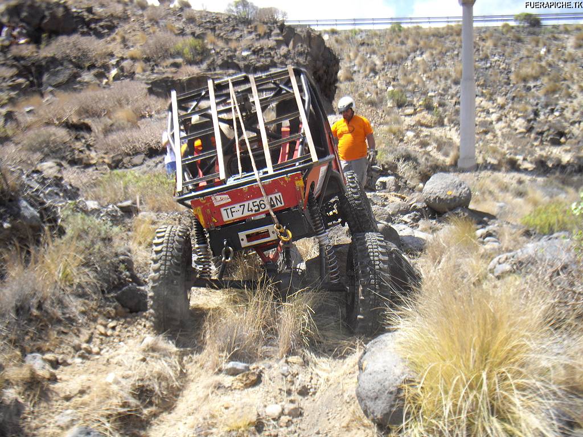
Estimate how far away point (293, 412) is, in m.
3.65
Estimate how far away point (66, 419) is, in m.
3.34
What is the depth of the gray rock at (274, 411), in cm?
362.9
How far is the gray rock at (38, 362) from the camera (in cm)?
381.2
